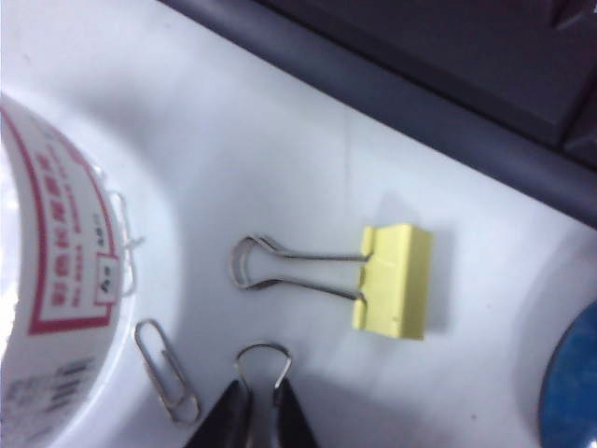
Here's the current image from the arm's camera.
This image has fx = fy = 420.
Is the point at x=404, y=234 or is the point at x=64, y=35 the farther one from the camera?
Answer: the point at x=64, y=35
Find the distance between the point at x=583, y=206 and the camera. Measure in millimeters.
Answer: 96 mm
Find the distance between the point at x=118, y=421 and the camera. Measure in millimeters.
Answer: 105 mm
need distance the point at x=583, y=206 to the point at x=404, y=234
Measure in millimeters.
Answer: 41 mm
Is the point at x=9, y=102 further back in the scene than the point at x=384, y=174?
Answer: no
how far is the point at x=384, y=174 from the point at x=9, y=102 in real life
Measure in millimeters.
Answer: 84 mm
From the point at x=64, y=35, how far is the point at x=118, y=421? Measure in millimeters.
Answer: 105 mm
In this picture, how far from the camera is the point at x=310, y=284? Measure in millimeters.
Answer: 106 mm
